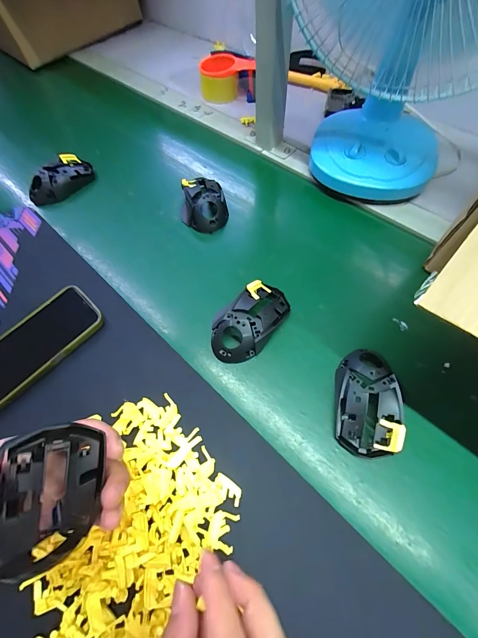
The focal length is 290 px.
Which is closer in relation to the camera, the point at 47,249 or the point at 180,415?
the point at 180,415

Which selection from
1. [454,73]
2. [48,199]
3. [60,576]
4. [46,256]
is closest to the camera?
[60,576]

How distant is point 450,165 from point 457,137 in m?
0.044

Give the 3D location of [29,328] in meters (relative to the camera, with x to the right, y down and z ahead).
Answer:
(-0.265, 0.012, 0.361)

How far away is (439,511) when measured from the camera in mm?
281

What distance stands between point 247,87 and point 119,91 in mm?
333

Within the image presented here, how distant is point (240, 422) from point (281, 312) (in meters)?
0.140

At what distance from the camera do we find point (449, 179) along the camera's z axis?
0.483 m

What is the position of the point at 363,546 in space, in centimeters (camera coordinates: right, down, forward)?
(11.4, 20.7, 26.0)

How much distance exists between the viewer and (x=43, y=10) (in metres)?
0.565

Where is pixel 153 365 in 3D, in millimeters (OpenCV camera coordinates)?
(-102, 55, 337)

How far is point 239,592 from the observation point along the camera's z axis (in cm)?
17.2

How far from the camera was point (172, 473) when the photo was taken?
0.277 m

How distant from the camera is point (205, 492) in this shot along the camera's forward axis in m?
0.267

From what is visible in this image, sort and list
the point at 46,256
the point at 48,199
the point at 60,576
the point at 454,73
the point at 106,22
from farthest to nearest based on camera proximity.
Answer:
the point at 106,22, the point at 48,199, the point at 46,256, the point at 454,73, the point at 60,576

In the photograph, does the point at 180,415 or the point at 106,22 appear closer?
the point at 180,415

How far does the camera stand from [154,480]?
273mm

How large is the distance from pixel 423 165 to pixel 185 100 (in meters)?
0.498

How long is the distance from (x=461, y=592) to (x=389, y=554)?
0.196 feet

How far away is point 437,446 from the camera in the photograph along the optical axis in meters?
0.306

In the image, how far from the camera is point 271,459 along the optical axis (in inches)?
11.79

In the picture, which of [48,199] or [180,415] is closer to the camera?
[180,415]

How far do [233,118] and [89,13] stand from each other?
305 mm
